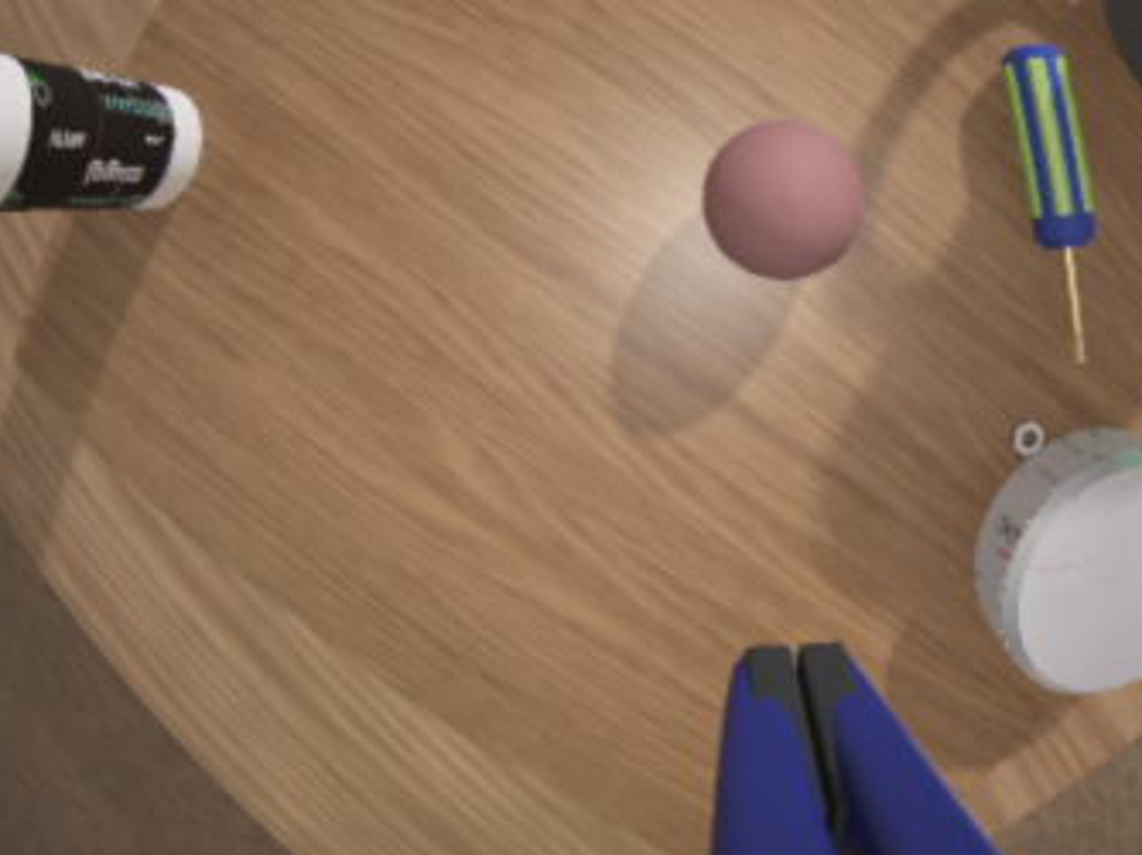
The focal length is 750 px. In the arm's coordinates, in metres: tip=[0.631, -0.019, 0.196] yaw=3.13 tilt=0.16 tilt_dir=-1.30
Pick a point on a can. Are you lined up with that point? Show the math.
Can: at (1099, 559)
Going straight down, the gripper lands at: (737, 416)
Error right in the picture ~ 0.108 m
Error up in the picture ~ -0.036 m
Picture right, in the arm's axes = (cos(yaw), sin(yaw)) = (cos(3.13), sin(3.13)) = (-1.000, 0.012)
Picture up, in the arm's axes = (-sin(yaw), cos(yaw)) = (-0.012, -1.000)
Move = error right * picture right + error up * picture up = 0.108 * (-1.000, 0.012) + (-0.036) * (-0.012, -1.000) = (-0.108, 0.037) m
Goal = tip + move = (0.631, -0.019) + (-0.108, 0.037) = (0.523, 0.018) m
Distance to move = sqrt((-0.108)**2 + 0.037**2) = 0.114 m
Lined up (within 0.02 m)? 0.114 >= 0.02, so no
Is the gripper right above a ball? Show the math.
Ball: at (781, 200)
Going straight down, the gripper lands at: (737, 416)
Error right in the picture ~ 0.008 m
Error up in the picture ~ 0.062 m
Picture right, in the arm's axes = (cos(yaw), sin(yaw)) = (cos(3.13), sin(3.13)) = (-1.000, 0.012)
Picture up, in the arm's axes = (-sin(yaw), cos(yaw)) = (-0.012, -1.000)
Move = error right * picture right + error up * picture up = 0.008 * (-1.000, 0.012) + 0.062 * (-0.012, -1.000) = (-0.009, -0.062) m
Goal = tip + move = (0.631, -0.019) + (-0.009, -0.062) = (0.622, -0.081) m
Distance to move = sqrt((-0.009)**2 + (-0.062)**2) = 0.063 m
Lined up (within 0.02 m)? 0.063 >= 0.02, so no
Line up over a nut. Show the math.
Nut: at (1034, 442)
Going straight down, the gripper lands at: (737, 416)
Error right in the picture ~ 0.096 m
Error up in the picture ~ -0.008 m
Picture right, in the arm's axes = (cos(yaw), sin(yaw)) = (cos(3.13), sin(3.13)) = (-1.000, 0.012)
Picture up, in the arm's axes = (-sin(yaw), cos(yaw)) = (-0.012, -1.000)
Move = error right * picture right + error up * picture up = 0.096 * (-1.000, 0.012) + (-0.008) * (-0.012, -1.000) = (-0.096, 0.009) m
Goal = tip + move = (0.631, -0.019) + (-0.096, 0.009) = (0.535, -0.010) m
Distance to move = sqrt((-0.096)**2 + 0.009**2) = 0.096 m
Already lined up (within 0.02 m)? 0.096 >= 0.02, so no
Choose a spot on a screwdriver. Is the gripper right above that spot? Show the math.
Screwdriver: at (1051, 162)
Going straight down, the gripper lands at: (737, 416)
Error right in the picture ~ 0.089 m
Error up in the picture ~ 0.078 m
Picture right, in the arm's axes = (cos(yaw), sin(yaw)) = (cos(3.13), sin(3.13)) = (-1.000, 0.012)
Picture up, in the arm's axes = (-sin(yaw), cos(yaw)) = (-0.012, -1.000)
Move = error right * picture right + error up * picture up = 0.089 * (-1.000, 0.012) + 0.078 * (-0.012, -1.000) = (-0.090, -0.077) m
Goal = tip + move = (0.631, -0.019) + (-0.090, -0.077) = (0.541, -0.096) m
Distance to move = sqrt((-0.090)**2 + (-0.077)**2) = 0.118 m
Lined up (within 0.02 m)? 0.118 >= 0.02, so no
